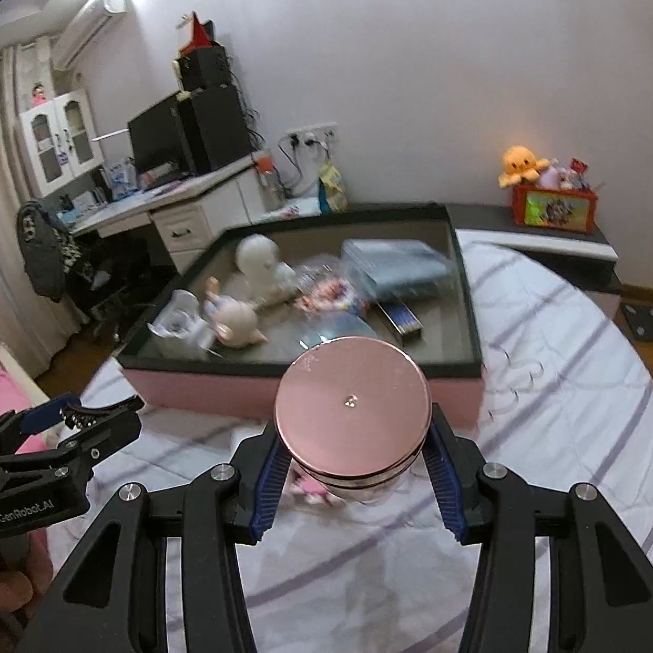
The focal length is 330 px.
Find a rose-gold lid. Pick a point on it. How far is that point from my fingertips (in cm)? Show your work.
Where the fingertips would meet: pixel (357, 419), depth ≈ 12.9 cm
Rose-gold lid: pixel (351, 402), depth ≈ 9.1 cm
Forward = object depth - fingertip depth = 9.1 - 12.9 = -3.8 cm
Right of the fingertips ≈ -0.2 cm
Down from the fingertips ≈ -1.6 cm
Straight-line distance = √(forward² + right² + down²) = √((-3.8)² + (-0.2)² + (-1.6)²) = 4.1 cm
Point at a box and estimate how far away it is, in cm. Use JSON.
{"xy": [235, 381], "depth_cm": 19.8}
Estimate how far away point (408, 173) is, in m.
1.266
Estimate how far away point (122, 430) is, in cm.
13.1
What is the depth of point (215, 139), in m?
1.097
